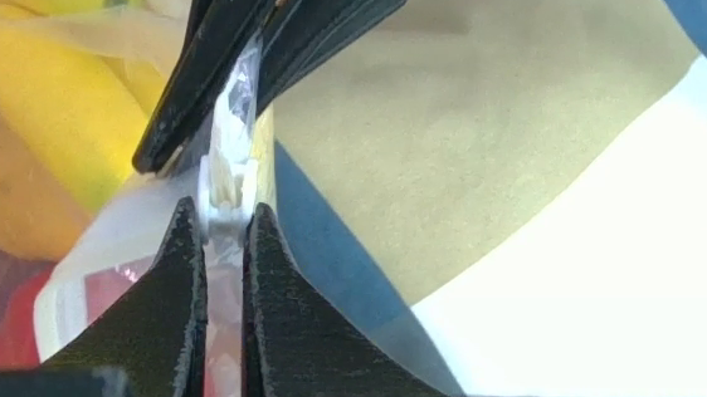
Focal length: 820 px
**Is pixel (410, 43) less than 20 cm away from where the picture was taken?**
no

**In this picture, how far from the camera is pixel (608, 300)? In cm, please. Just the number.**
35.4

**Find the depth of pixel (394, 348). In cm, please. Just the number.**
34.9

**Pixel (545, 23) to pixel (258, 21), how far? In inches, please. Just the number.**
10.1

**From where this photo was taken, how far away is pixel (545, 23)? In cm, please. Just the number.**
37.3

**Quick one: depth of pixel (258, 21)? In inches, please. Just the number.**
5.6

